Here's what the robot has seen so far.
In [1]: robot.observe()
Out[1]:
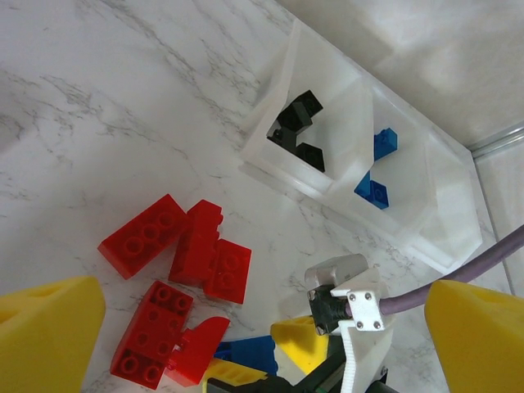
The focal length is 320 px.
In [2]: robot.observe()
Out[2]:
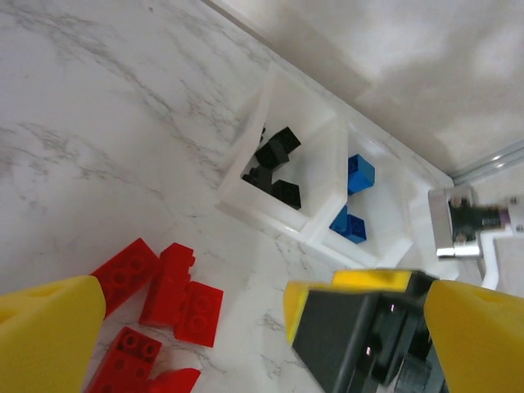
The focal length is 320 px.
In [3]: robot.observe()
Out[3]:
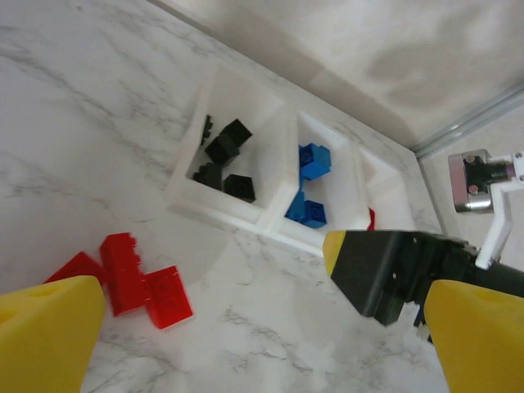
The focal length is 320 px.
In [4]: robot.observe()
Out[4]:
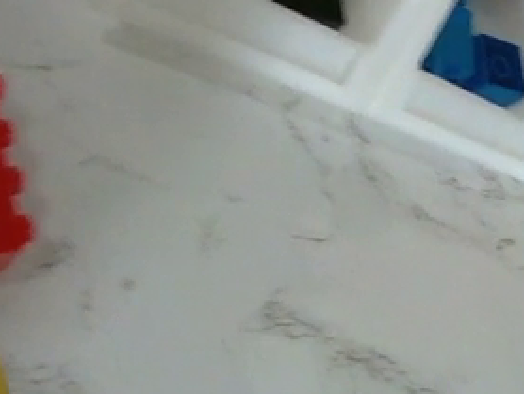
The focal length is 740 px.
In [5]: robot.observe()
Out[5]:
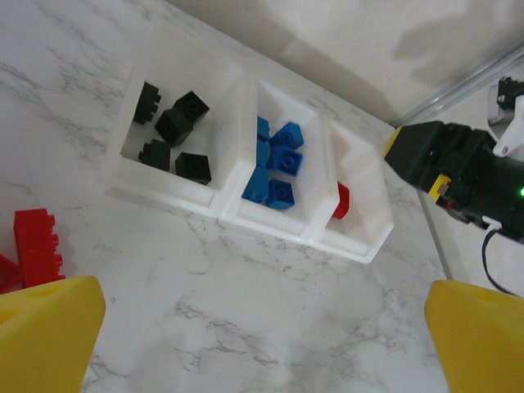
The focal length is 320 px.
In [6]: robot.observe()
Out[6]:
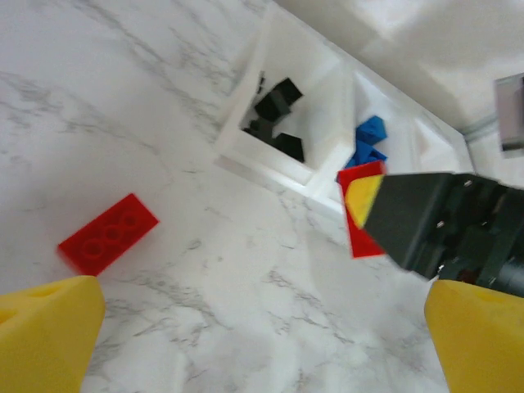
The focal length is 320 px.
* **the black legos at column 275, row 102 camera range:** 14 inches
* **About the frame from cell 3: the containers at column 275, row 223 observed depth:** 14 inches
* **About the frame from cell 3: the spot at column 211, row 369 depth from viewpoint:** 12 inches
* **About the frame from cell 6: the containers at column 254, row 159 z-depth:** 12 inches
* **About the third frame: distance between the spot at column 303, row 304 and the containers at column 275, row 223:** 4 inches
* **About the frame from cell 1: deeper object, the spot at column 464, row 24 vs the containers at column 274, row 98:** The spot at column 464, row 24
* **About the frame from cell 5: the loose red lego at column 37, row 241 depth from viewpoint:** 9 inches
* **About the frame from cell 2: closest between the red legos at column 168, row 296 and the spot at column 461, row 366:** The spot at column 461, row 366
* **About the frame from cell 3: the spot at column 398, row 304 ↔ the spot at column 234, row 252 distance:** 8 inches
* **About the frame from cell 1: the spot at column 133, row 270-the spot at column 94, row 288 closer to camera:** The spot at column 94, row 288
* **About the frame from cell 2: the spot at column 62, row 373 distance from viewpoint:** 3 inches
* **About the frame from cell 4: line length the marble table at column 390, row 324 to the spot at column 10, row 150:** 7 inches
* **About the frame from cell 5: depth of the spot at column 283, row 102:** 17 inches
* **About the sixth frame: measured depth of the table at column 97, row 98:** 11 inches
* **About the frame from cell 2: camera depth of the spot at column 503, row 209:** 6 inches
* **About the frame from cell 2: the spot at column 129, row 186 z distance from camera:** 12 inches
